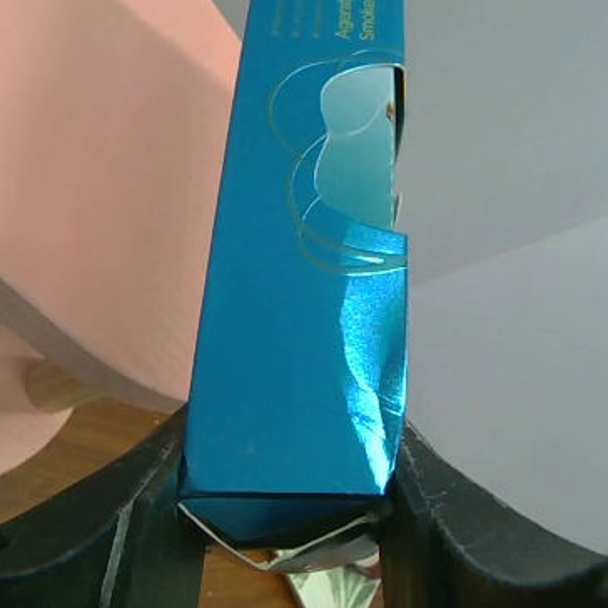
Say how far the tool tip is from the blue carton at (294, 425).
Approximately 3.8 centimetres.

